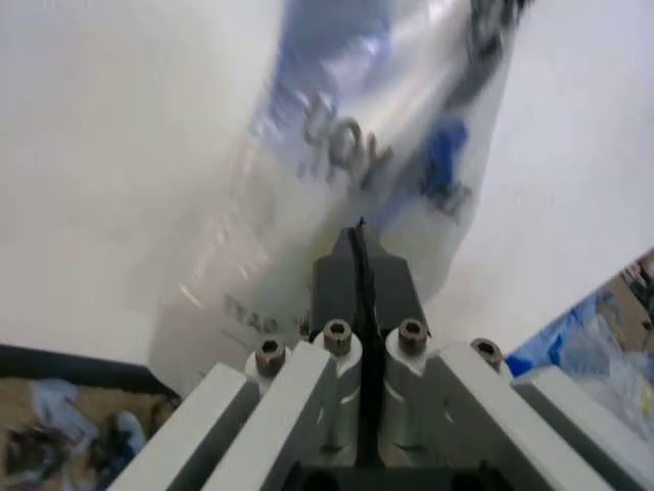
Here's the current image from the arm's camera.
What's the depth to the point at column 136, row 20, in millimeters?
Around 220 millimeters.
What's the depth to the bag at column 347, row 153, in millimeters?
Around 248 millimeters.
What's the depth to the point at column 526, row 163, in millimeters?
Around 359 millimeters.
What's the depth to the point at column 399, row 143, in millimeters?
Around 254 millimeters.
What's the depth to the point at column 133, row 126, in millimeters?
Around 262 millimeters.
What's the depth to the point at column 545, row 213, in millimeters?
Around 417 millimeters.
